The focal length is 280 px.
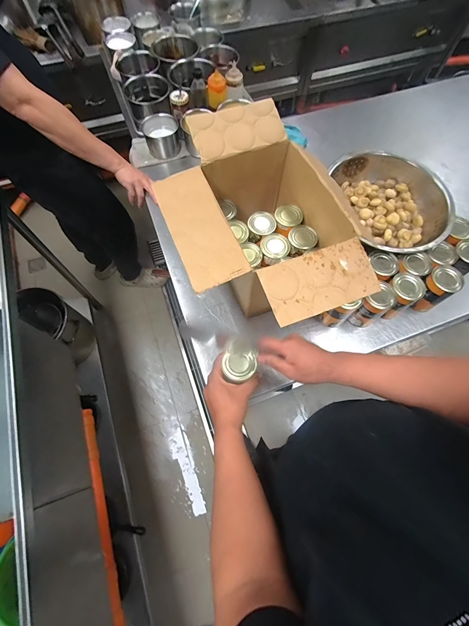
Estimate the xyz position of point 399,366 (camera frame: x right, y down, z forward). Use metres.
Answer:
(0.259, 0.084, 0.436)

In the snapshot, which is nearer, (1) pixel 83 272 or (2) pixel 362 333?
(2) pixel 362 333

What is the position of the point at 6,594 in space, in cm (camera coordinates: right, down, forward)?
(-52.8, 65.1, 64.5)

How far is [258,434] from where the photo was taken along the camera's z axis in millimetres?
1386

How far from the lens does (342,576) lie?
0.693ft

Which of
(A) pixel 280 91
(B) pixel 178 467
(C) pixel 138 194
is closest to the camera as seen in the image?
(C) pixel 138 194

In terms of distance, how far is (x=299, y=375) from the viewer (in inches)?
19.02

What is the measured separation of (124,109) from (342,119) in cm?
87.2

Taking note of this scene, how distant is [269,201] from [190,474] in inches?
47.45

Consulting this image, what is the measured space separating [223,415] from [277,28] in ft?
6.951

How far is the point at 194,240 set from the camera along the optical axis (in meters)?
0.541

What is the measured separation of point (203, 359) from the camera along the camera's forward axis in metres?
0.685

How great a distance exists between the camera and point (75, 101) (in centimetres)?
144.6

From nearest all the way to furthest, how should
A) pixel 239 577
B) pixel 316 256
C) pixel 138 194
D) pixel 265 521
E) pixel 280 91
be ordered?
pixel 239 577
pixel 265 521
pixel 316 256
pixel 138 194
pixel 280 91

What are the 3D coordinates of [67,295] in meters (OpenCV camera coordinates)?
(-1.045, -0.110, 1.747)

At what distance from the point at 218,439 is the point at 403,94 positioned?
1465 mm

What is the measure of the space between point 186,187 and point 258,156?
21.5 centimetres

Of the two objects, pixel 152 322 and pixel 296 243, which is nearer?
pixel 296 243

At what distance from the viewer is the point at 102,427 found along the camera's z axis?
121.2 centimetres

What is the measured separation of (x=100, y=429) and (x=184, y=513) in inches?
20.73

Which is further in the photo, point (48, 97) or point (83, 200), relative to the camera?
point (83, 200)

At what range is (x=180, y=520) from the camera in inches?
48.66

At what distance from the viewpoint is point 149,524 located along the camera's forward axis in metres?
1.121
